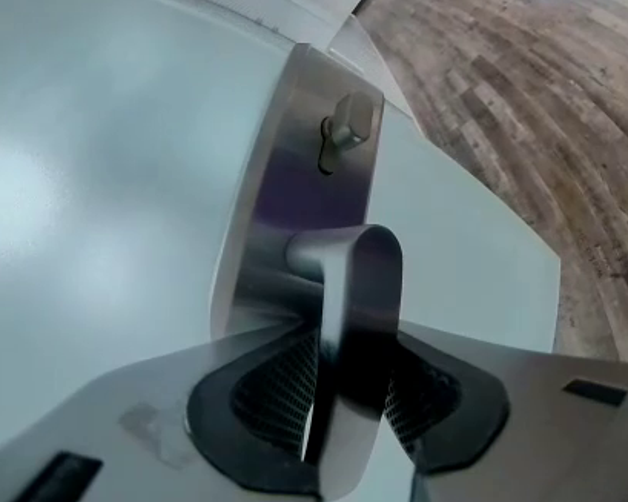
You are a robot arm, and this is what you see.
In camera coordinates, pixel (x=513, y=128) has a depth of 76.4cm.
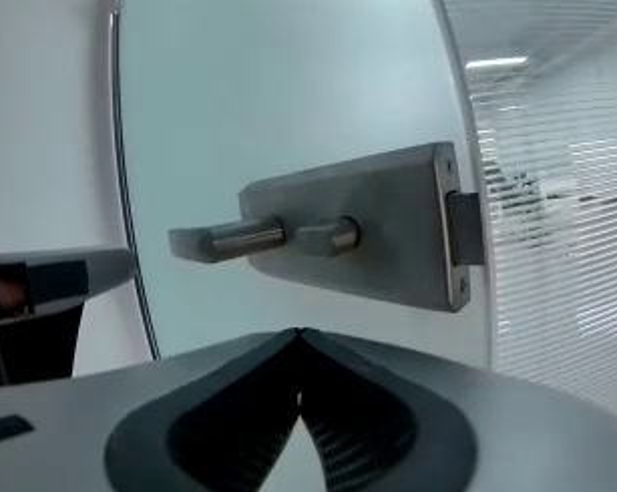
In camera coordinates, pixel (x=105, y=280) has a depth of 15.2cm.
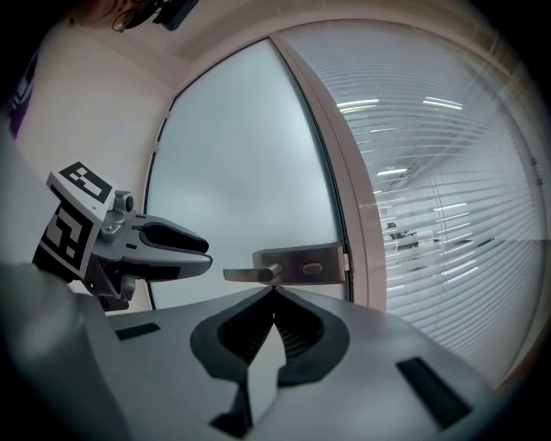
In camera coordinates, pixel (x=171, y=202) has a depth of 43.9cm.
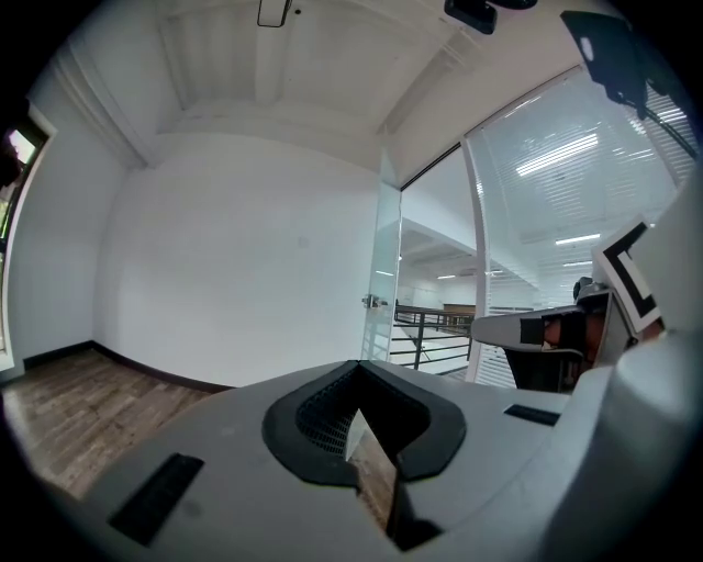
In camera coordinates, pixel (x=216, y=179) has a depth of 108.7cm.
